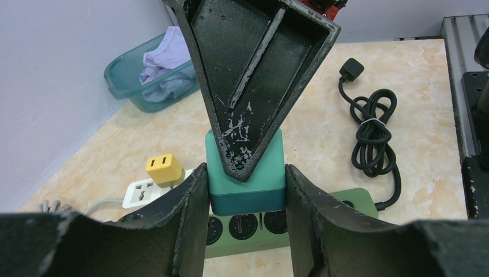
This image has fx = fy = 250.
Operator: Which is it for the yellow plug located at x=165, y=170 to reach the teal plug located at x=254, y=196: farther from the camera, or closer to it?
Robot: closer
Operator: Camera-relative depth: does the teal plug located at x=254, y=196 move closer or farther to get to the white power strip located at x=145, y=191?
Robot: farther
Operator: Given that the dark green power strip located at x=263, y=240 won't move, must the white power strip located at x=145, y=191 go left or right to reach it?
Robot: right
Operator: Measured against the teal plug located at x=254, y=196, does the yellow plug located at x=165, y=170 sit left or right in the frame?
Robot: left
